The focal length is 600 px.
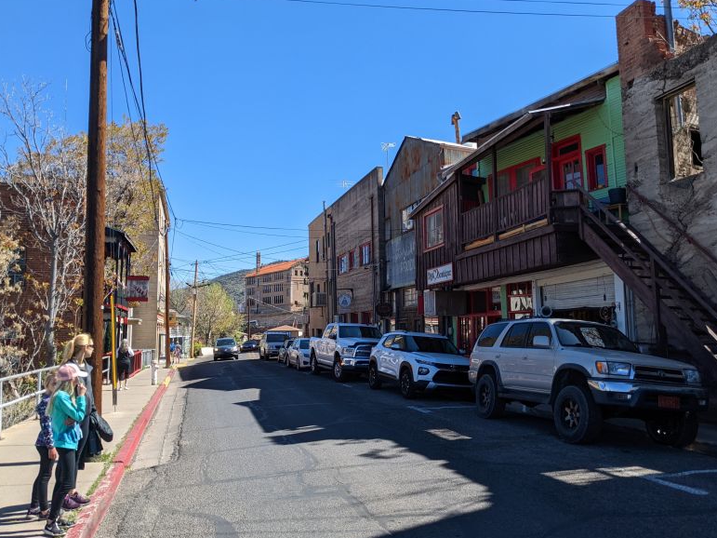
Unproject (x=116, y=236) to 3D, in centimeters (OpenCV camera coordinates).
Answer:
(-766, -102, 1878)

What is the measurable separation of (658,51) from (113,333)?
41.7ft

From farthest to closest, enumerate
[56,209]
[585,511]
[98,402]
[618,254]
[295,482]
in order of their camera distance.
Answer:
[56,209] → [618,254] → [98,402] → [295,482] → [585,511]

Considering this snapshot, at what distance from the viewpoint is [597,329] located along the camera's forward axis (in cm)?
1014

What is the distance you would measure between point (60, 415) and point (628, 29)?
46.8ft

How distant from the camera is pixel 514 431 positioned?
996 cm

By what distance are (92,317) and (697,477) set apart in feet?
26.1

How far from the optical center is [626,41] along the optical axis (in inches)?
551

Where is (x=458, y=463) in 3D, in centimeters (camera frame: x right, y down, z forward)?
(126, 244, 760)

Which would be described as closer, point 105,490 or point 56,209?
point 105,490

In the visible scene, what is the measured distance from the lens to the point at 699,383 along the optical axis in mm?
8772

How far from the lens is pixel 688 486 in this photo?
647 centimetres

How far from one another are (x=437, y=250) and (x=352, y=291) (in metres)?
12.8

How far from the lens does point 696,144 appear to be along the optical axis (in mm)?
13431

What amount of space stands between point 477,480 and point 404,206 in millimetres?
20907

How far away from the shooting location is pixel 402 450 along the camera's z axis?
8.44 metres

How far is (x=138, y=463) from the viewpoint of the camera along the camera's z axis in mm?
8406

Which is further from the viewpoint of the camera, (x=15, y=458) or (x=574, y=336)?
(x=574, y=336)

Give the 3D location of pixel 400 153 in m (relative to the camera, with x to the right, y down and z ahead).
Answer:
(1.93, -5.34, 27.56)

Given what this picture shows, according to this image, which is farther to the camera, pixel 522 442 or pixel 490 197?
pixel 490 197

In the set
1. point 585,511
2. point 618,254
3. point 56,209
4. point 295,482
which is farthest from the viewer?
point 56,209

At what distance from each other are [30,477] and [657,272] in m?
10.6

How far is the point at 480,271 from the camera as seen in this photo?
1655cm
